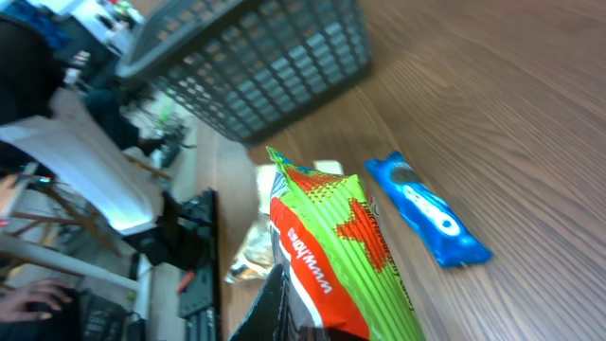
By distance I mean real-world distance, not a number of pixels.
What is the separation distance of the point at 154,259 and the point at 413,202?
1.233 feet

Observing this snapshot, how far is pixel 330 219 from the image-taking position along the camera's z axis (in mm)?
85

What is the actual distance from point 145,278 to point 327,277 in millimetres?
2342

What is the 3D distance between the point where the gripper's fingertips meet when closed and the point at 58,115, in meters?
0.319

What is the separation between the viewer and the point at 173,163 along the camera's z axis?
241.7 cm

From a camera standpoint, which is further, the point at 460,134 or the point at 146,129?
the point at 146,129

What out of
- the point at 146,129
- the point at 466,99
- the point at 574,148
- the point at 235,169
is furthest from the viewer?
the point at 146,129

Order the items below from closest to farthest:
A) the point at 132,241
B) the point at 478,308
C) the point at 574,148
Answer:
the point at 478,308, the point at 574,148, the point at 132,241

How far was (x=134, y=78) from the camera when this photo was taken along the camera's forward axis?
0.466 metres

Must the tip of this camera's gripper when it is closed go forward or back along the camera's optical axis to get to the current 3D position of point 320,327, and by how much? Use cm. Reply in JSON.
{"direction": "back", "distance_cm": 2.5}

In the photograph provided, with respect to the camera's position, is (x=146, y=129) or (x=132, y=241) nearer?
(x=132, y=241)

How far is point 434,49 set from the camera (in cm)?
57.8

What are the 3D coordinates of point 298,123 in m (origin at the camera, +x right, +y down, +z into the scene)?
(-0.003, -0.096, 0.650)

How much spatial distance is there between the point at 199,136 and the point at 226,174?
0.709 feet

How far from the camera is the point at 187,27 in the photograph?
445mm

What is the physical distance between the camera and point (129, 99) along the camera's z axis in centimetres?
318.7

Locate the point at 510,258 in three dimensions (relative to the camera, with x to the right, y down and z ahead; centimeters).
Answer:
(23.4, 9.9, 33.7)

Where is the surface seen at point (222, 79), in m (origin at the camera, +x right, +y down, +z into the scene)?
(-0.134, -0.155, 0.527)

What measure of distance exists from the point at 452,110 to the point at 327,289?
485 millimetres

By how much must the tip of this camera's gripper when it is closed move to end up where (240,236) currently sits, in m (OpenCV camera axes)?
(-0.107, 0.086, 0.455)

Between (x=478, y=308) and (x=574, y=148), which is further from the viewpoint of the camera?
(x=574, y=148)

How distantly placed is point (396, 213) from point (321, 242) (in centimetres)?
37.5

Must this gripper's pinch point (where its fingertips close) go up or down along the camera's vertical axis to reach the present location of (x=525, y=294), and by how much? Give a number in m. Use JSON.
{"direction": "down", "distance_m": 0.094}

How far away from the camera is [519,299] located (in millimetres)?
314

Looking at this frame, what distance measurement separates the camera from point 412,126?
0.501 m

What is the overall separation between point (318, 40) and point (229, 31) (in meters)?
0.147

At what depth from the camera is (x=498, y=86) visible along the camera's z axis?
0.465m
